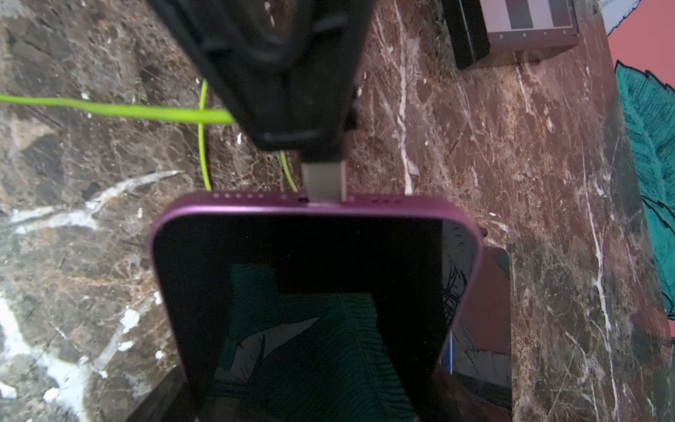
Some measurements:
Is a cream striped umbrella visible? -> no
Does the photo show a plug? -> yes
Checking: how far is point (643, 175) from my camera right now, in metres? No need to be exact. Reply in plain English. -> Point (643, 175) lies at roughly 0.45 m from the camera.
